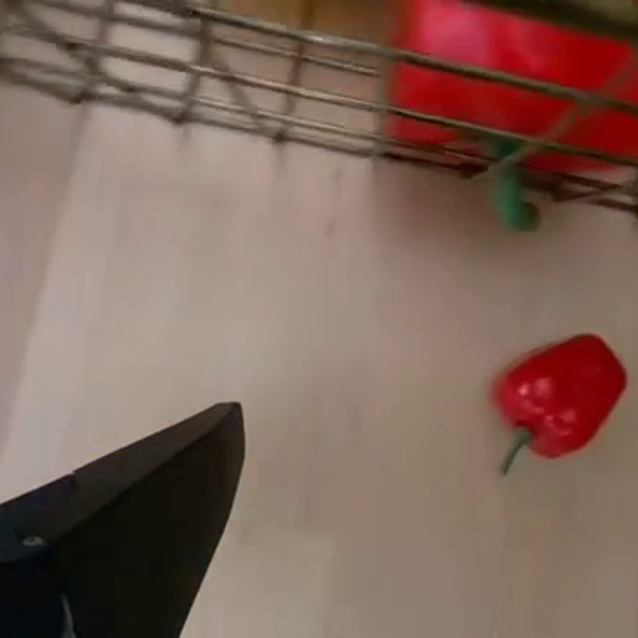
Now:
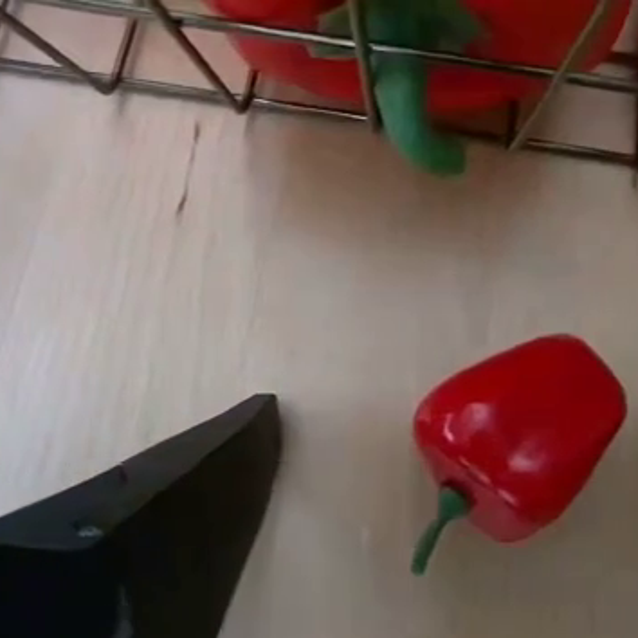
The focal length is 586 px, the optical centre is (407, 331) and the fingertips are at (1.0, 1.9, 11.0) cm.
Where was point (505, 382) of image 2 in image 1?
[558, 364]
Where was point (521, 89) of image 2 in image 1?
[573, 170]
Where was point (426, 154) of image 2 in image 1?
[517, 222]
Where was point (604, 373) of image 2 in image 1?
[615, 360]
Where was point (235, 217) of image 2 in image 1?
[367, 237]
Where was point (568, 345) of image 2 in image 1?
[594, 341]
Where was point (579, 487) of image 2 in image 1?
[598, 427]
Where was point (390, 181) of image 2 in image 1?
[473, 216]
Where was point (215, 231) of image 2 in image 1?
[354, 246]
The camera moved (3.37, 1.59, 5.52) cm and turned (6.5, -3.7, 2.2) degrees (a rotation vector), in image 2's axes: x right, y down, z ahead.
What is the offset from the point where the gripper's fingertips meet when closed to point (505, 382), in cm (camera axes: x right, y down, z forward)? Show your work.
Same point in image 1: (558, 364)
Lens distortion: small
With the camera's turn undone = (558, 364) rotated by (-6.5, 3.7, -2.2) degrees = (604, 426)
Disparity in x = 604 - 505 = 99 px
Pixels from centre = 604 - 407 = 197 px
Depth = (focal length * move right - pixels from centre * move ahead) / disparity = (586 * 3.37 - 197 * 5.52) / 99 = (1974.82 - 1087.44) / 99 = 887.38 / 99 = 9.0 cm
Right of the camera = (x - centre x) * depth / focal length = (505 - 407) * 9.0 / 586 = 1.5 cm
Down from the camera = (y - centre y) * depth / focal length = (382 - 331) * 9.0 / 586 = 0.8 cm
Offset = (right, down, depth) - fingertips = (1.5, 0.8, 9.0) - (1.0, 1.9, 11.0) = (0.5, -1.1, -2.0) cm
If I closed now, would that point be between the fingertips? maybe
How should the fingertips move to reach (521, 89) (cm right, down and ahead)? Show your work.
Same point in image 1: (573, 170)
Lens distortion: small
With the camera's turn undone = (573, 170) rotated by (-6.5, 3.7, -2.2) degrees = (605, 230)
Disparity in y = 230 - 89 = 141 px
Pixels from centre = 230 - 331 = -101 px
Depth = (focal length * move down - pixels from centre * move ahead) / disparity = (586 * 1.59 - (-101) * 5.52) / 141 = (931.74 - (-557.52)) / 141 = 1489.26 / 141 = 10.6 cm
Right of the camera = (x - centre x) * depth / focal length = (521 - 407) * 10.6 / 586 = 2.1 cm
Down from the camera = (y - centre y) * depth / focal length = (89 - 331) * 10.6 / 586 = -4.4 cm
Offset = (right, down, depth) - fingertips = (2.1, -4.4, 10.6) - (1.0, 1.9, 11.0) = (1.1, -6.3, -0.4) cm
If I closed now, would that point be between the fingertips? no
